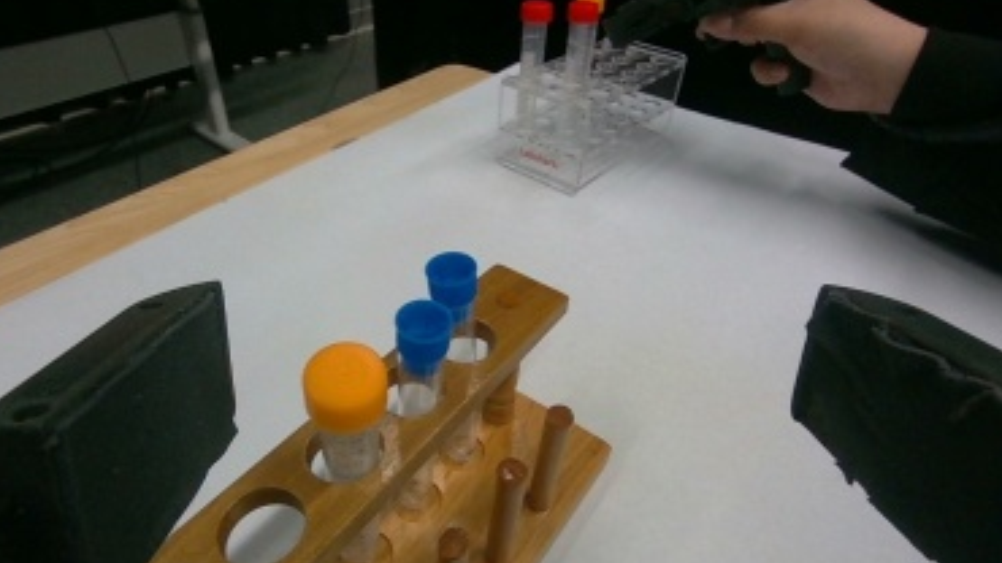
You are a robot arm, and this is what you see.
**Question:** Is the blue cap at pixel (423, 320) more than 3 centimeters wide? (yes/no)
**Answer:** no

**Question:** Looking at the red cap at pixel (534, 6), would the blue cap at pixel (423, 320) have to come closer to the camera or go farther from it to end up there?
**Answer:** farther

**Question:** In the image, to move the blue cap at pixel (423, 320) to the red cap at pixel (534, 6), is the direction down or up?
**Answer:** up

